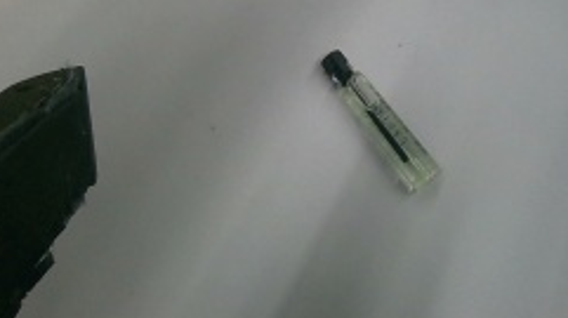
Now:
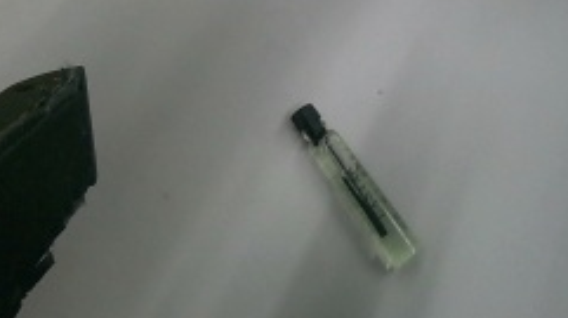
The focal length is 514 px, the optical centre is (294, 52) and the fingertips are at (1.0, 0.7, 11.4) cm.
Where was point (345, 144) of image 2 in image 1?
[370, 83]
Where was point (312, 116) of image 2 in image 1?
[340, 60]
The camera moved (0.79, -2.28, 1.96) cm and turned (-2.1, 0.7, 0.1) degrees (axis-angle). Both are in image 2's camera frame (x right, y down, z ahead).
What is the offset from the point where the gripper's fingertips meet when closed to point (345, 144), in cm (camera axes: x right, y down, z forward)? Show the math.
Match in image 1: (370, 83)
Lens distortion: small
With the camera's turn undone = (370, 83) rotated by (2.1, -0.7, -0.1) degrees = (364, 64)
Disparity in y = 64 − 144 = -80 px
Pixels from centre = 64 − 52 = 12 px
Depth = (focal length × move down − pixels from centre × move ahead) ÷ disparity = (514 × (-2.28) − 12 × 1.96) ÷ (-80) = (-1171.92 − 23.52) ÷ (-80) = -1195.44 ÷ (-80) = 14.9 cm
Right of the camera = (x − centre x) × depth ÷ focal length = (345 − 294) × 14.9 ÷ 514 = 1.5 cm
Down from the camera = (y − centre y) × depth ÷ focal length = (144 − 52) × 14.9 ÷ 514 = 2.7 cm
Offset = (right, down, depth) − fingertips = (1.5, 2.7, 14.9) − (1.0, 0.7, 11.4) = (0.5, 2.0, 3.5) cm
Is that point where the fingertips would close? no
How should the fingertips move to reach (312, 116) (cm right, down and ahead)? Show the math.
Match in image 1: (340, 60)
Lens distortion: small
With the camera's turn undone = (340, 60) rotated by (2.1, -0.7, -0.1) degrees = (334, 41)
Disparity in y = 41 − 116 = -75 px
Pixels from centre = 41 − 52 = -11 px
Depth = (focal length × move down − pixels from centre × move ahead) ÷ disparity = (514 × (-2.28) − (-11) × 1.96) ÷ (-75) = (-1171.92 − (-21.56)) ÷ (-75) = -1150.36 ÷ (-75) = 15.3 cm
Right of the camera = (x − centre x) × depth ÷ focal length = (312 − 294) × 15.3 ÷ 514 = 0.5 cm
Down from the camera = (y − centre y) × depth ÷ focal length = (116 − 52) × 15.3 ÷ 514 = 1.9 cm
Offset = (right, down, depth) − fingertips = (0.5, 1.9, 15.3) − (1.0, 0.7, 11.4) = (-0.5, 1.2, 3.9) cm
Is that point where the fingertips would close? no
